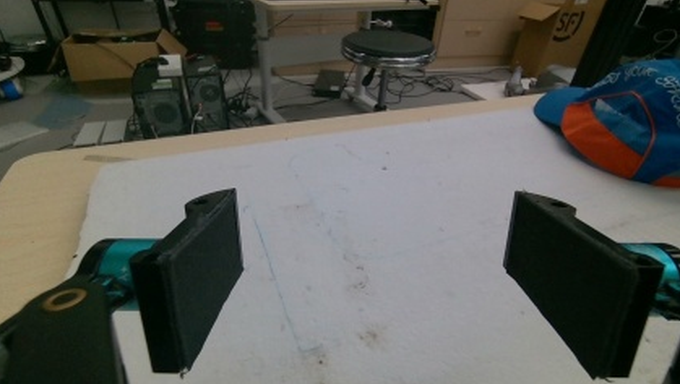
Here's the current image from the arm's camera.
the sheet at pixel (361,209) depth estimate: 313 mm.
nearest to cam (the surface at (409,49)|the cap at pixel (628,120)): The cap at pixel (628,120).
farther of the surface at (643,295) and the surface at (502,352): The surface at (502,352).
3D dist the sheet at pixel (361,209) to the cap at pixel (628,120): 305 mm.
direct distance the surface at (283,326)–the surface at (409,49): 1071 mm.
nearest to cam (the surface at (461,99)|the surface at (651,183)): The surface at (651,183).
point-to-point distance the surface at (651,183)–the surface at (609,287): 409 mm.
